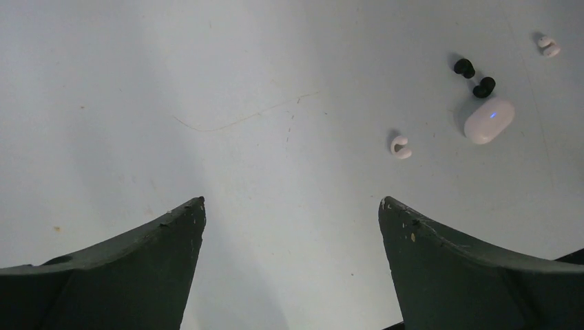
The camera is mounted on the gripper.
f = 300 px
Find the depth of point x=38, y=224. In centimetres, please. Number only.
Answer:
31.1
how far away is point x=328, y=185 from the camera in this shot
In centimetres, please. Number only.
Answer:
35.5
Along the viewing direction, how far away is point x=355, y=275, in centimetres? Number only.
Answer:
36.7
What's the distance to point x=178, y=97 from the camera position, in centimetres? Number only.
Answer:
32.4
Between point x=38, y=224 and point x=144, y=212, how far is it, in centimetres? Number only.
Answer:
10.8
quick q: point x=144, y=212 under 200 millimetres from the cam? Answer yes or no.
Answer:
No.
